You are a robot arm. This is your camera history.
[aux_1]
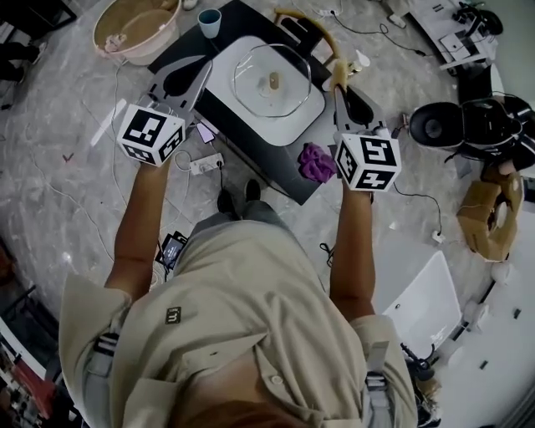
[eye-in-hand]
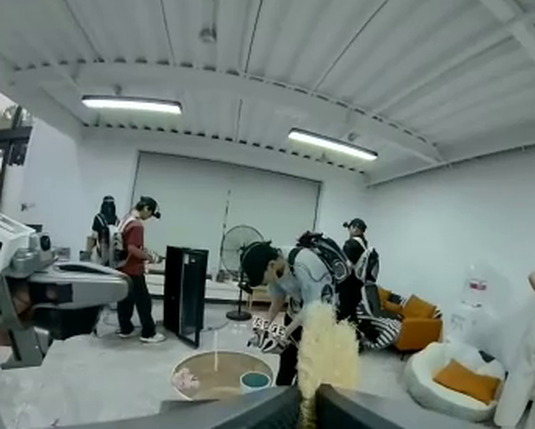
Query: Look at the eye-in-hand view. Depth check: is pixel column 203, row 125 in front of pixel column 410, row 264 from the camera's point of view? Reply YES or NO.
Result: NO
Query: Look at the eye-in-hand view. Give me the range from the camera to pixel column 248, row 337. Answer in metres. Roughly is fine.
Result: 2.8
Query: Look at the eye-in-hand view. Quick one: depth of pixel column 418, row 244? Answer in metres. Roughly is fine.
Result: 3.1
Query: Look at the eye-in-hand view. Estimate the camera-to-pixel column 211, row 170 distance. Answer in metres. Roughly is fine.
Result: 4.4
